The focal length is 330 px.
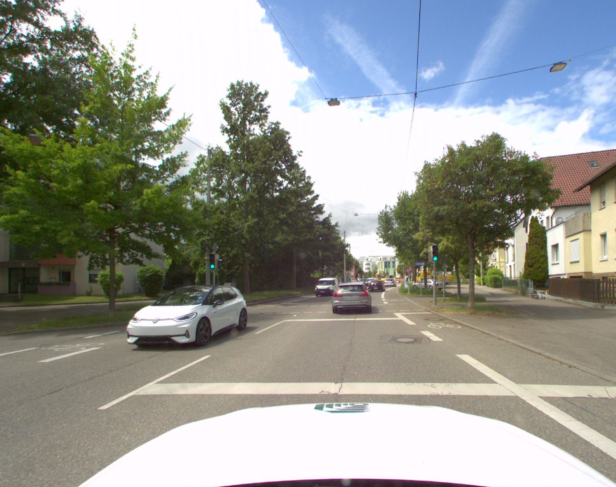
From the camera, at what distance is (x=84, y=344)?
940 centimetres

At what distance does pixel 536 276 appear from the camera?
27524 mm

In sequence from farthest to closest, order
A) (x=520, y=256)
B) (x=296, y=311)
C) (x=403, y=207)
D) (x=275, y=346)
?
(x=520, y=256), (x=403, y=207), (x=296, y=311), (x=275, y=346)

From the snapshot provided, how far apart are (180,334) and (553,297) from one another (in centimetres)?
2158

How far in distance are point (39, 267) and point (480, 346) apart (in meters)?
34.7

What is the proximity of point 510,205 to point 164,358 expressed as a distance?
11.9 m

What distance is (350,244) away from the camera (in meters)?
50.4

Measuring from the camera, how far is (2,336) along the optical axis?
11358mm

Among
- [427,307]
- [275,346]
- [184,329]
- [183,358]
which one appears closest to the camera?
[183,358]

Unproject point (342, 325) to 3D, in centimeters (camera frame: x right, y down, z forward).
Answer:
(121, 276, 1108)

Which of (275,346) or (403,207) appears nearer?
(275,346)

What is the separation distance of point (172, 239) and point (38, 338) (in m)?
6.00

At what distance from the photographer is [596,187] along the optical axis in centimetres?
2019

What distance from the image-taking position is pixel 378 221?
30.1m

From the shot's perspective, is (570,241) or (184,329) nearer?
(184,329)

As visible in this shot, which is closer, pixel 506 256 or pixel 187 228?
pixel 187 228

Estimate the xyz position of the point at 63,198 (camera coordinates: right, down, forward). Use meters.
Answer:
(-8.77, -1.54, 13.15)

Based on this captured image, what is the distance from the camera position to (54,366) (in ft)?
22.5

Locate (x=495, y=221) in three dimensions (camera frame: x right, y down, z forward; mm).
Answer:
(8255, -953, 13998)

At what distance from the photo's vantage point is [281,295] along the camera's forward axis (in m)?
29.6

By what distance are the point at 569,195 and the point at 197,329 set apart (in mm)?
32373

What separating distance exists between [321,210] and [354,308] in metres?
25.5

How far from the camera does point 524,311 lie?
44.5 ft
